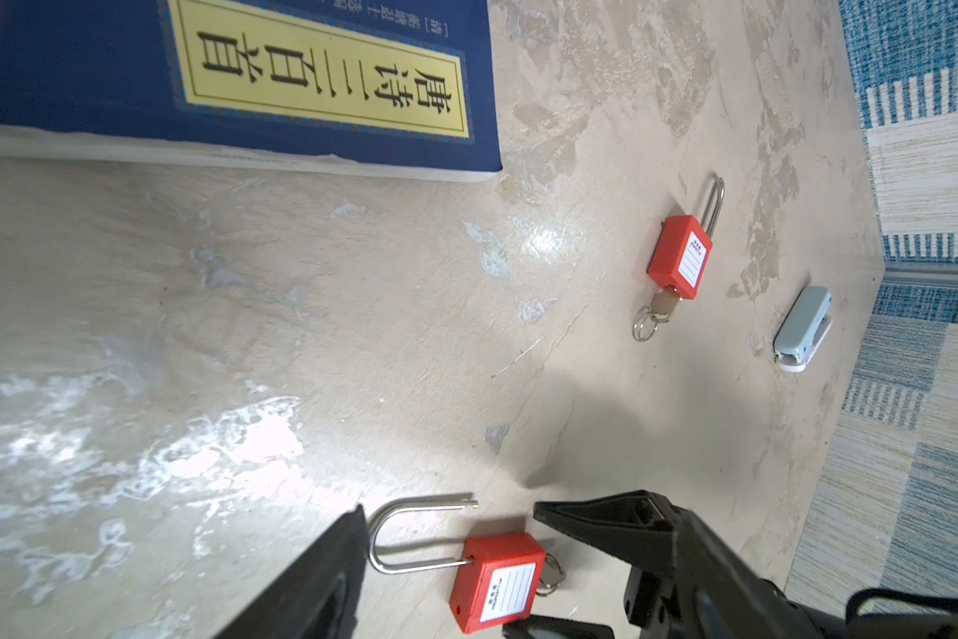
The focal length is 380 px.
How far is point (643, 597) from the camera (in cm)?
23.1
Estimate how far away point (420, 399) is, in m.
0.18
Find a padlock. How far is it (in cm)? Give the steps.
Position in the image: (684, 246)
Endpoints: (663, 225), (711, 241)
Span in pixels = √((711 − 663)² + (241 − 225)²) = 51 px
Physical span ≈ 3.9 cm
Depth = focal length × physical span ÷ span in pixels = 380 × 3.9 ÷ 51 = 29.1 cm
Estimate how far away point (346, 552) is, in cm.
8.4
